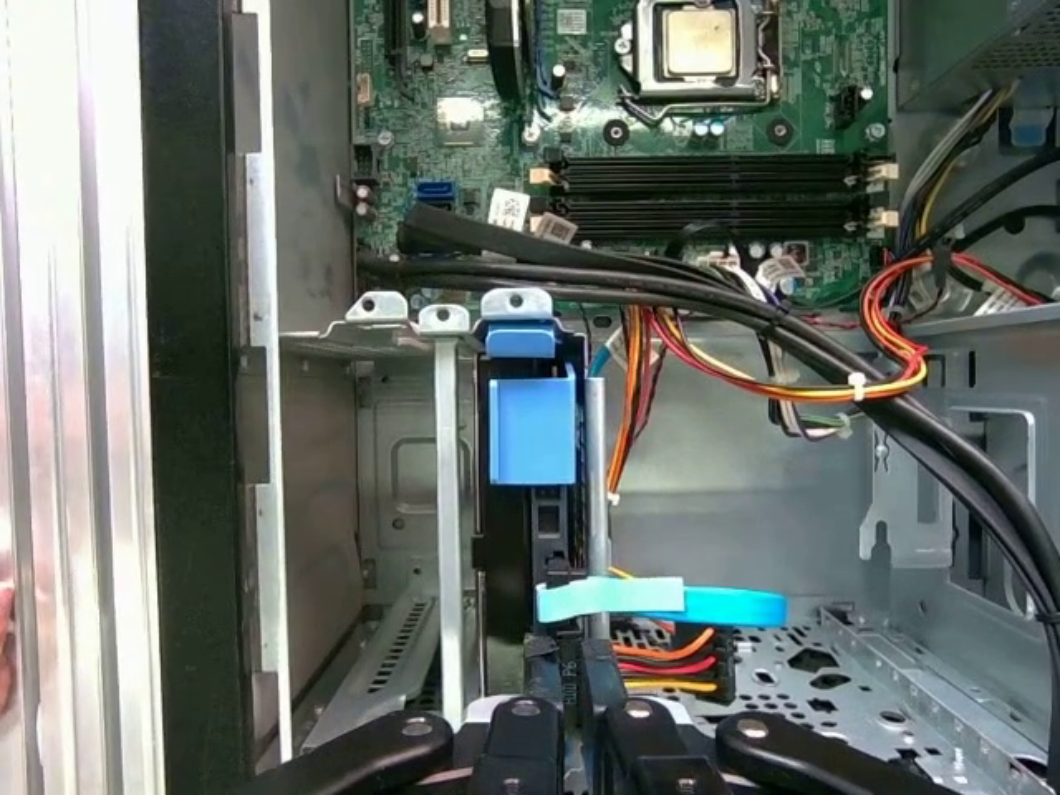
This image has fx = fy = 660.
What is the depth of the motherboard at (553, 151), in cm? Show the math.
Real size: about 24.1 cm
Edges: (355, 151), (888, 151)
Size in pixels = 888 - 355 = 533 px
Distance from the camera = focal length * real size / size in pixels = 660 * 24.1 / 533 = 29.8 cm
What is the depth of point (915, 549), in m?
0.26
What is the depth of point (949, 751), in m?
0.20
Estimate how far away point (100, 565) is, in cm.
32.3
